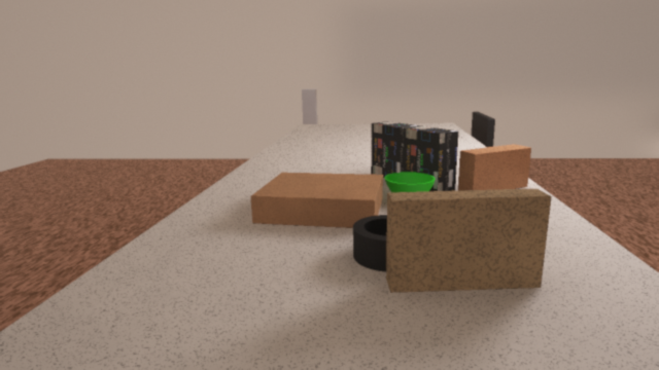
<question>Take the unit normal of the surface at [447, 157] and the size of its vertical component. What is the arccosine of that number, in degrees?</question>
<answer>90</answer>
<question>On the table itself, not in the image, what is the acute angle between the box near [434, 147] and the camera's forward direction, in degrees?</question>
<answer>31</answer>
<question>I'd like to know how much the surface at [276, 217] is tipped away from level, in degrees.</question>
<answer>90</answer>
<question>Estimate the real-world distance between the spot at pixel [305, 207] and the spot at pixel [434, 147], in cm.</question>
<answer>34.9</answer>
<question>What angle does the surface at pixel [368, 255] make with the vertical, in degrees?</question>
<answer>0</answer>
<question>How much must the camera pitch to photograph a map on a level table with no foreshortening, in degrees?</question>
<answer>75</answer>
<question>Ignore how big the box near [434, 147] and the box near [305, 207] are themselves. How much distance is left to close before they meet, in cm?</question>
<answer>11.8</answer>
